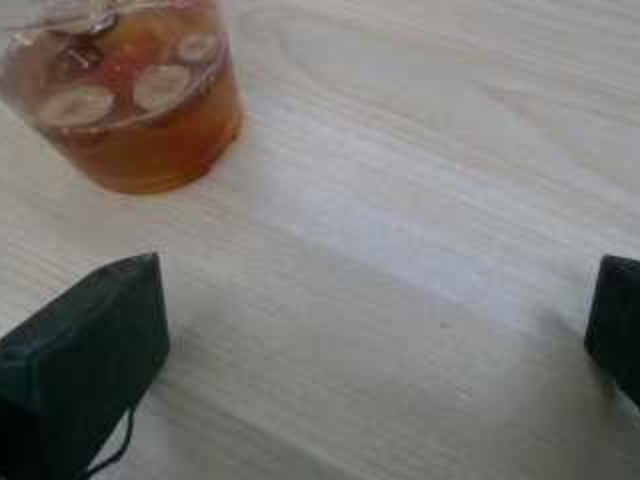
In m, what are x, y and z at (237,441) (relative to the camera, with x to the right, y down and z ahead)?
(-0.017, 0.041, 0.088)

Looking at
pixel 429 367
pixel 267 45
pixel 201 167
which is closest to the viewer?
pixel 429 367

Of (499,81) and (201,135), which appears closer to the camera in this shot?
(201,135)

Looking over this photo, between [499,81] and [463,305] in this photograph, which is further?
[499,81]

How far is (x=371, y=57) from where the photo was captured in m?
0.14

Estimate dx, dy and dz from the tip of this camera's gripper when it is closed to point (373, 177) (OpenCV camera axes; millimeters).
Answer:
(1, -23, 5)

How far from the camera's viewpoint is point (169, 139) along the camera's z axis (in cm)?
10.1

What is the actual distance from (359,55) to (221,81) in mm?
53

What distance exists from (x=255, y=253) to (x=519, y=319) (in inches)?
2.52

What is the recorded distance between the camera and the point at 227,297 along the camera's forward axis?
0.10 meters

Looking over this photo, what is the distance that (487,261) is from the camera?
0.10 m

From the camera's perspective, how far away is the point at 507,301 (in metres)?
0.10

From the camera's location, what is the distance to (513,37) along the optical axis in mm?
140

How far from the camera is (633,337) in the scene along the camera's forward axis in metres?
0.07

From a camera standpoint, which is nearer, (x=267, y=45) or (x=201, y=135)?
(x=201, y=135)

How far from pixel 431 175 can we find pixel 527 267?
3.4 centimetres

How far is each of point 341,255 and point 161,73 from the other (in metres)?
0.06

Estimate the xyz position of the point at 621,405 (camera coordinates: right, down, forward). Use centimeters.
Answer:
(6.3, 3.5, 8.8)

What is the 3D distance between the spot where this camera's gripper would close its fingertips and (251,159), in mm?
44

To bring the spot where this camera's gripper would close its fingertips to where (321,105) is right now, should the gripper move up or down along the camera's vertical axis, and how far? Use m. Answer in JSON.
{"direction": "up", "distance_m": 0.047}

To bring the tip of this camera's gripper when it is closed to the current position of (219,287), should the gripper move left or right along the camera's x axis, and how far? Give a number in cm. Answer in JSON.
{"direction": "left", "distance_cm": 3.7}

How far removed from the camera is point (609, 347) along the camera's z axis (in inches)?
3.03

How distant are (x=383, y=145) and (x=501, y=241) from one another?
0.135ft

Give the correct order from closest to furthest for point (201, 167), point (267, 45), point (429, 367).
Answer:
point (429, 367) → point (201, 167) → point (267, 45)

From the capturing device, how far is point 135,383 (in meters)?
0.07

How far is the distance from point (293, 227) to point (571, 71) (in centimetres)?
10.1

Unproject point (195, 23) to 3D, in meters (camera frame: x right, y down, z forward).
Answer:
(-0.032, -0.056, 0.112)
